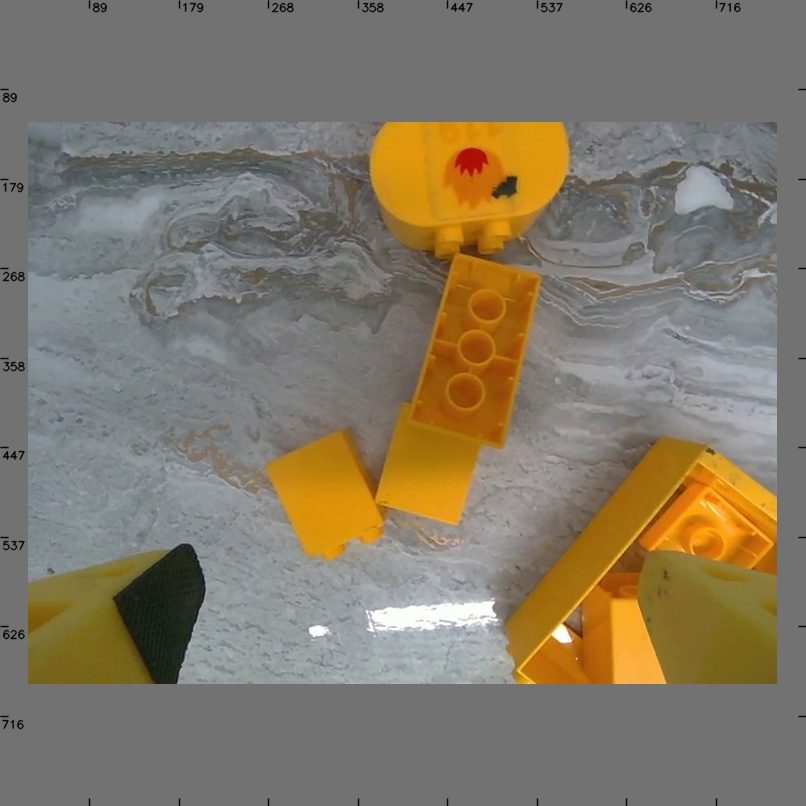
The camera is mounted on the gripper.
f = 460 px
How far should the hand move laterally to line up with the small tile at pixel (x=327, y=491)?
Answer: Left 3.2cm.
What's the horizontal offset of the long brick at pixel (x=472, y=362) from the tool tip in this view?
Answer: Right 1.9cm.
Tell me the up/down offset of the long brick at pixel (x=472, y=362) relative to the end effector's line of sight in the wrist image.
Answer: Up 1.8cm.
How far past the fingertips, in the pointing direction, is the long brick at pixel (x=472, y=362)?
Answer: 7.5cm.
